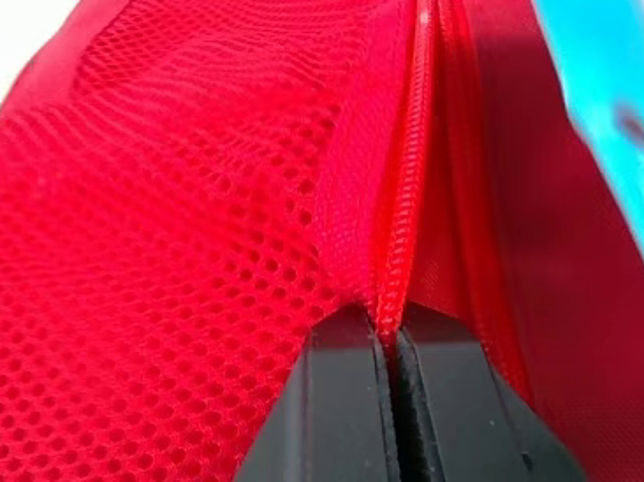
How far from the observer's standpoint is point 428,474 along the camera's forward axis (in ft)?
0.206

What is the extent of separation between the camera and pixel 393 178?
0.108 meters

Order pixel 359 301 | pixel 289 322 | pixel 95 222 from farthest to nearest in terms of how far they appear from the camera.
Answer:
1. pixel 95 222
2. pixel 289 322
3. pixel 359 301

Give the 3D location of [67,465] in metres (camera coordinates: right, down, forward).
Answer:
(-0.044, 0.039, 0.118)

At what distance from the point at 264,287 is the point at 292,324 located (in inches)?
0.47

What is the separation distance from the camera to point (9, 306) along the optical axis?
14.8cm

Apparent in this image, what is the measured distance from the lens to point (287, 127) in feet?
0.469

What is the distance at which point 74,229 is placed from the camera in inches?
6.08

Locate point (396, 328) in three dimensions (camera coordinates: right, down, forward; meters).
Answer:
(0.009, 0.010, 0.082)

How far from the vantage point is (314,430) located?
0.064 meters

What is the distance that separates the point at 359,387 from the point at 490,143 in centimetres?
8.8

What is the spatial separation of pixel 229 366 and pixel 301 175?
3.8 cm

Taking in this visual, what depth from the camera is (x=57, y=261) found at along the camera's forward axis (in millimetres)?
152

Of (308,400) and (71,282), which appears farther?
(71,282)

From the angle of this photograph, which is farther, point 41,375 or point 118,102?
point 118,102

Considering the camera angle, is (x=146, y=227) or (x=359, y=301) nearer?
(x=359, y=301)

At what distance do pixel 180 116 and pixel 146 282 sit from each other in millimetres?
44

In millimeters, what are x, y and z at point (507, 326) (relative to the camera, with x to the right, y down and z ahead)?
(33, 15, 122)

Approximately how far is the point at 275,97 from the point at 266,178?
27 mm

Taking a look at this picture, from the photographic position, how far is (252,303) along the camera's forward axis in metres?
0.127

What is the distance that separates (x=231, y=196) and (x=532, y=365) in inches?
2.55

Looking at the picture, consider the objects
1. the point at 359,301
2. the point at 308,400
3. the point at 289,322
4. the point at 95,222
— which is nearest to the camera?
the point at 308,400

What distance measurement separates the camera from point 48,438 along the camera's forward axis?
4.80 inches
